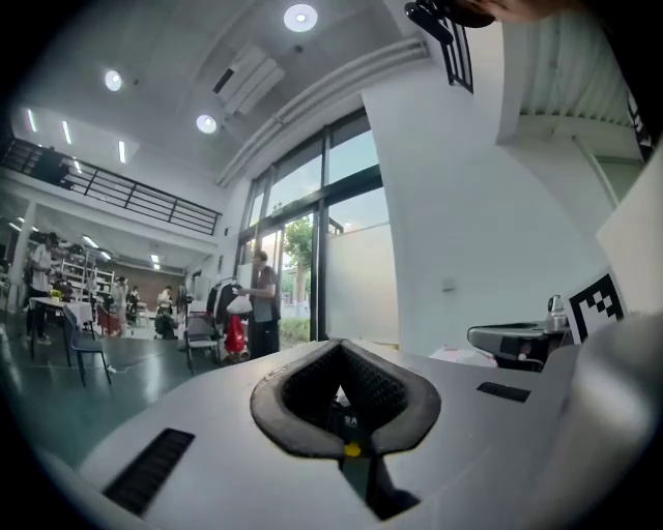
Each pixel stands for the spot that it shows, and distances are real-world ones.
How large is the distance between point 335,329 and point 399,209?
140.0cm

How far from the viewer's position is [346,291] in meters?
1.72

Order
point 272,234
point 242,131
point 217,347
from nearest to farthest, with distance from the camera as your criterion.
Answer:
point 217,347, point 272,234, point 242,131

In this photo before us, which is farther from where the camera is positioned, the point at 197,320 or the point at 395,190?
the point at 197,320

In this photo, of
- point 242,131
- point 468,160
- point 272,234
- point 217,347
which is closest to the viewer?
point 468,160

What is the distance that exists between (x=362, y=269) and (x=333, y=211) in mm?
921

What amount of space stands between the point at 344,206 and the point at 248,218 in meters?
2.78

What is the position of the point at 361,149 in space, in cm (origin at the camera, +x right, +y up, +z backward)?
(39.4, 171.3, -209.2)

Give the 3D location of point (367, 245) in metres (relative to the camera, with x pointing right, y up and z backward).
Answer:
(0.350, 0.172, -1.693)

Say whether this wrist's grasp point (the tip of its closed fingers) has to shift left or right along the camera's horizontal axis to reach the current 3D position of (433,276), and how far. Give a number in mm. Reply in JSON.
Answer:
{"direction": "right", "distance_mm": 685}

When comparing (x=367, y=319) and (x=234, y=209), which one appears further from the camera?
(x=234, y=209)

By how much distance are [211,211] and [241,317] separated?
3.38 meters

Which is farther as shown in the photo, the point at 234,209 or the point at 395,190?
the point at 234,209

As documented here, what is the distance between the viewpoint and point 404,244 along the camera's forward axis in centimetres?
115.5

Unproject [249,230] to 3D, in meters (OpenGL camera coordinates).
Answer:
(-1.847, 0.672, -3.104)

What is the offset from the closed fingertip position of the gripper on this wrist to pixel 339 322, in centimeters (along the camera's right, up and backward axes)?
(3.8, -62.7, -157.4)

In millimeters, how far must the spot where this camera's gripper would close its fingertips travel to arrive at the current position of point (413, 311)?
1109

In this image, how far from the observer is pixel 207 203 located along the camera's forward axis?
3638mm

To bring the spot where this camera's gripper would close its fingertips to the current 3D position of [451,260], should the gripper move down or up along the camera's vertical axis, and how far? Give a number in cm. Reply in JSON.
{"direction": "up", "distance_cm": 6.1}

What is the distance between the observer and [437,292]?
38.20 inches

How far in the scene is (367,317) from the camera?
1528 mm

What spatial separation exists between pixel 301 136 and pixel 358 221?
2.63m

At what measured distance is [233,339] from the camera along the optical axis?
1992 millimetres

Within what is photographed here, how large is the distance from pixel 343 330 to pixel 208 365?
7.075 ft

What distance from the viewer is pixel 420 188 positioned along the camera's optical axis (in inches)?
45.41

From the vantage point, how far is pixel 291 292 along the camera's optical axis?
2137 mm

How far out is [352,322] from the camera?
1.60 m
